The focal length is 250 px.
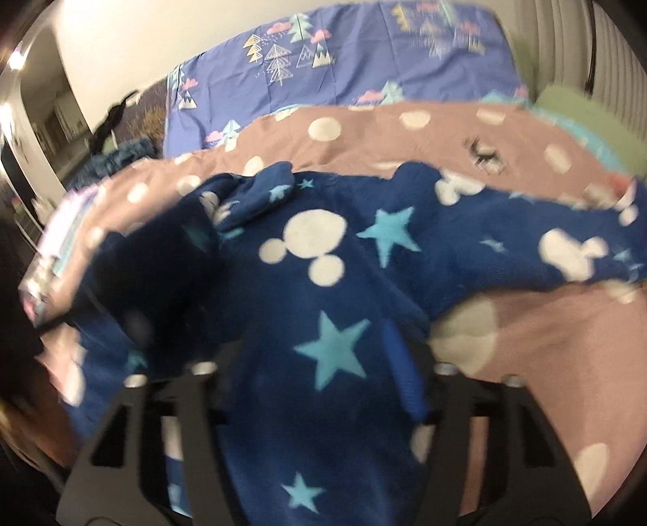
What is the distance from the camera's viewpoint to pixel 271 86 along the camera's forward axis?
74.5 cm

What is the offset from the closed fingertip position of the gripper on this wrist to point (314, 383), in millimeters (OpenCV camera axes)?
(-7, 41, 10)

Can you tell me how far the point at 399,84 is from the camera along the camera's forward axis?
673 mm

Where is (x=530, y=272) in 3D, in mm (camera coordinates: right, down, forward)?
(154, 12, 138)

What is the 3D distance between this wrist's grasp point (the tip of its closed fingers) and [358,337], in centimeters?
3.0

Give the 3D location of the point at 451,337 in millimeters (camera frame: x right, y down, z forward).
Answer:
(84, 53, 144)

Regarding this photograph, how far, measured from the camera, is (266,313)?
0.602 ft

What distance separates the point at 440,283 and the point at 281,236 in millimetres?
147

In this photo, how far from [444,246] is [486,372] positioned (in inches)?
3.80

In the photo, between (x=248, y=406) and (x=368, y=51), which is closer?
(x=248, y=406)

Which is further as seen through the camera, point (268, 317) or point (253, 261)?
point (253, 261)

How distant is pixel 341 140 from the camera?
0.464 metres

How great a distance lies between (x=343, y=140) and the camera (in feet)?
1.524

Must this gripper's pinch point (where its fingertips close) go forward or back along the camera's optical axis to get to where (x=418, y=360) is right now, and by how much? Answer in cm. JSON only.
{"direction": "back", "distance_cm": 4.3}

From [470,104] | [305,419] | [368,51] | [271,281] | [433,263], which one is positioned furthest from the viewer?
[368,51]

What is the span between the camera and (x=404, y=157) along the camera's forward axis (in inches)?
16.25

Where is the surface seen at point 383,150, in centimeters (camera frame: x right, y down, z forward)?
(11.2, -20.3, 43.4)

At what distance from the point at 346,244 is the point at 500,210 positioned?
0.495 ft

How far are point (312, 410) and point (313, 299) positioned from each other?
0.080 metres

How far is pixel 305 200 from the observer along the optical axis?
25.5 cm

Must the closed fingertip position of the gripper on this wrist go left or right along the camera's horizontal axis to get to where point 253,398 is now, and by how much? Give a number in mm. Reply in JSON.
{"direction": "left", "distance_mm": 48}

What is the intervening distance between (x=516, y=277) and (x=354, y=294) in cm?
12.1

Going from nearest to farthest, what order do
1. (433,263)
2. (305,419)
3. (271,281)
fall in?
(305,419)
(433,263)
(271,281)

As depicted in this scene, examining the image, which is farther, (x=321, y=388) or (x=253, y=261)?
(x=253, y=261)

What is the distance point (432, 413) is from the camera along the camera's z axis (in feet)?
0.199

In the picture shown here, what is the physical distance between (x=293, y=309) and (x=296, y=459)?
4.19 inches

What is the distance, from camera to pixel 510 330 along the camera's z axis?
0.132 meters
